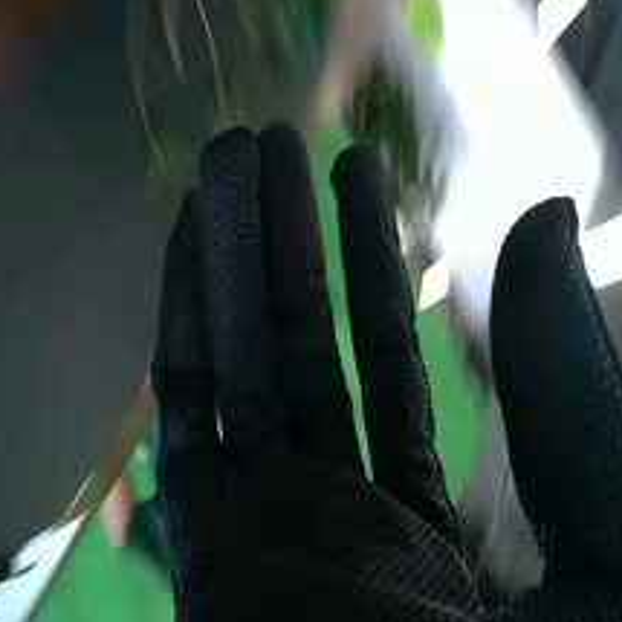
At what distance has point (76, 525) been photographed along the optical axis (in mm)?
397

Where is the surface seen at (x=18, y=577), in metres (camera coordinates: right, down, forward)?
(-0.284, 0.146, 0.315)

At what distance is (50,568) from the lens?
0.388m

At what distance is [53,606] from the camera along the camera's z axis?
3.986ft

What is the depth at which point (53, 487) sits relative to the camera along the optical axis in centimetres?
30.1

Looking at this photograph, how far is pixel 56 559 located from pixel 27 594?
0.105 ft

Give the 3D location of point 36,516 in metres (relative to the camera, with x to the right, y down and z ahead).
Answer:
(-0.252, 0.106, 0.295)

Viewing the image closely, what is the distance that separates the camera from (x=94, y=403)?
298 millimetres

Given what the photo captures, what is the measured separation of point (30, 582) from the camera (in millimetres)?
351

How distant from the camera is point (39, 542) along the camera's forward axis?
1.055ft

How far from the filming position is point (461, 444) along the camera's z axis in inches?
60.22

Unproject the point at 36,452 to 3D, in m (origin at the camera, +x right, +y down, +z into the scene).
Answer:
(-0.218, 0.063, 0.256)

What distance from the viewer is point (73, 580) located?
1231 millimetres
